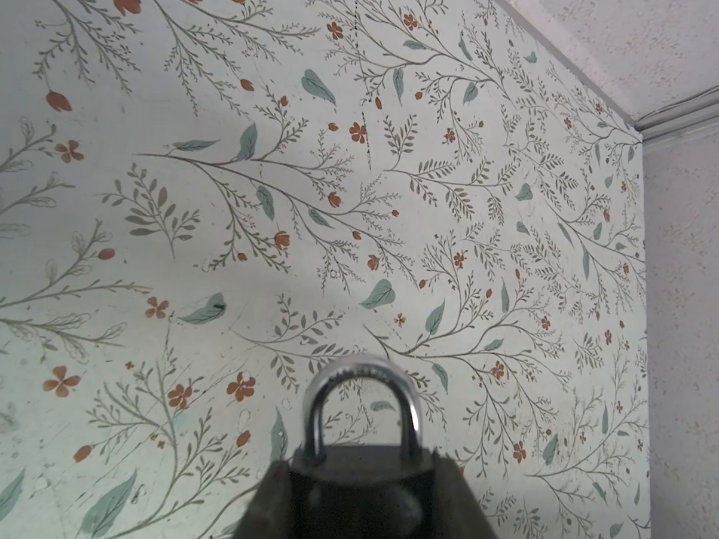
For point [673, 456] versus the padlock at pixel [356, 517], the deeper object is point [673, 456].
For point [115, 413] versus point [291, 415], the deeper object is point [291, 415].
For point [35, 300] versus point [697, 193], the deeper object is point [697, 193].
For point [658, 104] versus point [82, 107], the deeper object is point [658, 104].
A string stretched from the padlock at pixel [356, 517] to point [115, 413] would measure 19.0 cm.
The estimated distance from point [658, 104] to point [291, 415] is 70.6 cm.
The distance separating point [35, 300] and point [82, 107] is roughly 10.3 cm.
